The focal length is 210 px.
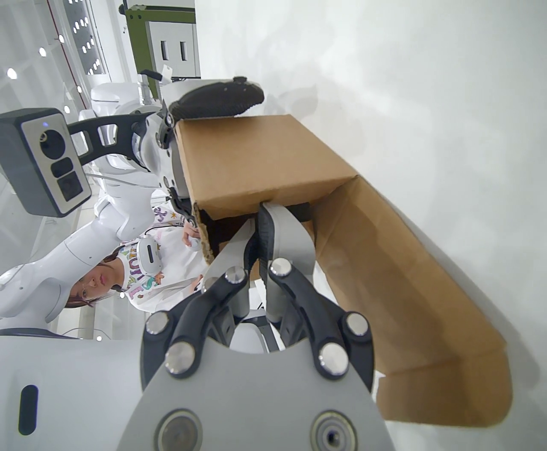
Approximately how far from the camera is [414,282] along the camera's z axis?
0.265ft

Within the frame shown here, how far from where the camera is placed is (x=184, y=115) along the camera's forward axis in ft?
0.43

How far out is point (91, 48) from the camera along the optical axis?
179.80 inches

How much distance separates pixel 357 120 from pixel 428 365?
0.11 metres

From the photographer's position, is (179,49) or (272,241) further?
(179,49)

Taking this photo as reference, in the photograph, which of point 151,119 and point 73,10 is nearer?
point 151,119

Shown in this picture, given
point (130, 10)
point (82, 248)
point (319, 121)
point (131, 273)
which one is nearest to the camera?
point (319, 121)

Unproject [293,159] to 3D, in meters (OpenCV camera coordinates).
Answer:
(0.014, -0.032, 0.118)

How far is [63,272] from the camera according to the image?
0.44 metres

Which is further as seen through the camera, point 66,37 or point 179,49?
point 66,37

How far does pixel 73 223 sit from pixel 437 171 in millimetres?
6560

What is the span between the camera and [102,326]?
3815 millimetres

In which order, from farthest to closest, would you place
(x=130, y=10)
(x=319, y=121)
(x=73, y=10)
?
(x=73, y=10) > (x=130, y=10) > (x=319, y=121)

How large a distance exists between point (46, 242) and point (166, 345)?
606.3 cm

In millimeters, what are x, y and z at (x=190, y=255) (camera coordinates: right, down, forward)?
(-331, 172, 852)

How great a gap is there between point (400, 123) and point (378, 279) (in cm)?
7.1

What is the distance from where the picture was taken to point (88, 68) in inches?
189.57

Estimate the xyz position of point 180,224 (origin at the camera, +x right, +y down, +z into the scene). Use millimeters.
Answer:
(-401, 46, 923)

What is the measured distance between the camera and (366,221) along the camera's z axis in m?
0.10

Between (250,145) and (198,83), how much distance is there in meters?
0.05

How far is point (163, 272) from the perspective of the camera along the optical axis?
826 mm

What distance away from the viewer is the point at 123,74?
473.5 centimetres

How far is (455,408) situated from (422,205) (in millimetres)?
82
